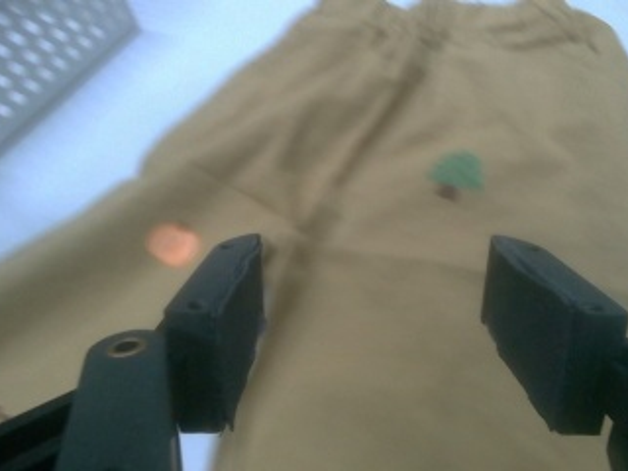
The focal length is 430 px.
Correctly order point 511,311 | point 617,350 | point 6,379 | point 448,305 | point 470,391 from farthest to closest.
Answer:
point 6,379, point 448,305, point 470,391, point 511,311, point 617,350

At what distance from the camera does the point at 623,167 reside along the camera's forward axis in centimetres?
22.4

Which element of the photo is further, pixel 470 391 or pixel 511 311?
pixel 470 391

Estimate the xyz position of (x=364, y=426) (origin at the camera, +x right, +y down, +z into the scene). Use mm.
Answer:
(22, 83, 184)

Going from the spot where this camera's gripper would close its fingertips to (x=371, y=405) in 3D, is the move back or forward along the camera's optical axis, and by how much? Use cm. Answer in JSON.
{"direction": "forward", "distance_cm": 7.6}

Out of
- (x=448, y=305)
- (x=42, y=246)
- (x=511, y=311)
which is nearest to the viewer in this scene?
(x=511, y=311)

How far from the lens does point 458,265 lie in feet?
0.706

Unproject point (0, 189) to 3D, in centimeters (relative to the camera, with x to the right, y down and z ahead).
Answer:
(-22.9, -3.4, 32.2)

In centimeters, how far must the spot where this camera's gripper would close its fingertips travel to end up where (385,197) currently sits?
14.2

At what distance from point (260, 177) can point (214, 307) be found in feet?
0.696

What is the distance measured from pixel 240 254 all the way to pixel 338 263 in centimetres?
14.1

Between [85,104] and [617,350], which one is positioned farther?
[85,104]

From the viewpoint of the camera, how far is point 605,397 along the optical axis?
68 millimetres

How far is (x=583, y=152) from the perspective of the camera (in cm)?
23.6

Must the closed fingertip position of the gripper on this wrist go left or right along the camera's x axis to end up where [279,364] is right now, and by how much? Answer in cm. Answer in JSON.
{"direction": "left", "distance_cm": 3.1}

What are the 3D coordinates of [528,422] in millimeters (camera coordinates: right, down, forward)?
(88, 76, 169)

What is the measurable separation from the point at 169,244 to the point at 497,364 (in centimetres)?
19.1

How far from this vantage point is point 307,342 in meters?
0.210

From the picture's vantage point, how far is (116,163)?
312 millimetres

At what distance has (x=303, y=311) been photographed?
0.220 metres

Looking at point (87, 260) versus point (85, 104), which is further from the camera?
point (85, 104)

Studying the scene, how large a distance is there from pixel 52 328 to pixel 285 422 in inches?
5.84

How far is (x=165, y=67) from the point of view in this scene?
0.367m

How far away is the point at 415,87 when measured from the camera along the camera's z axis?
0.294 metres

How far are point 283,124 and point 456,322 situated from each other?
0.179 meters

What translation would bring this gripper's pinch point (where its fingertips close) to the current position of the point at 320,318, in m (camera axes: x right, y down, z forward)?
(-0.011, 0.036, 0.104)

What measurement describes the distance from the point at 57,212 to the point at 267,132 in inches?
6.00
